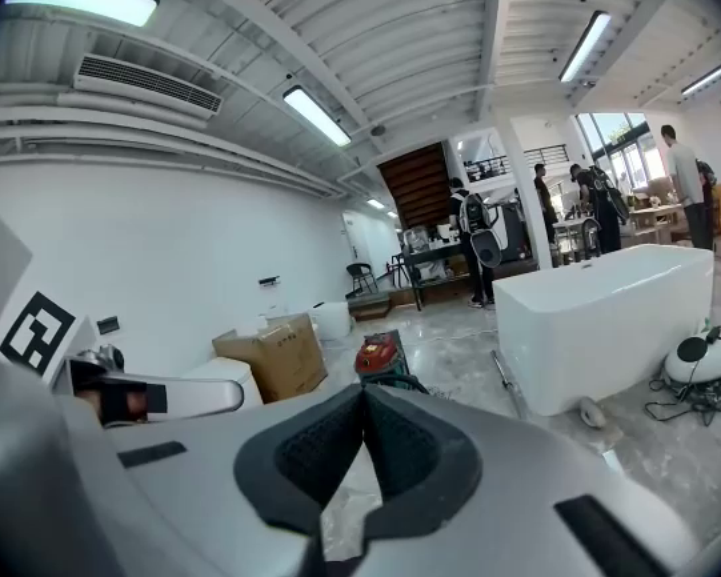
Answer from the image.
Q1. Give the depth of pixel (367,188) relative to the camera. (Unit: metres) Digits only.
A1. 4.40

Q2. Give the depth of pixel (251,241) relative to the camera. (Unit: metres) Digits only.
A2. 2.34

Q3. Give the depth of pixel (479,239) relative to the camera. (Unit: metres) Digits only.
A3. 2.08

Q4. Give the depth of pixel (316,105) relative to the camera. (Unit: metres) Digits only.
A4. 1.51

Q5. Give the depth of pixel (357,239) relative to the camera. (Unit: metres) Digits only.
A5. 5.37

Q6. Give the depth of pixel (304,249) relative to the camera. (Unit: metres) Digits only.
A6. 3.29

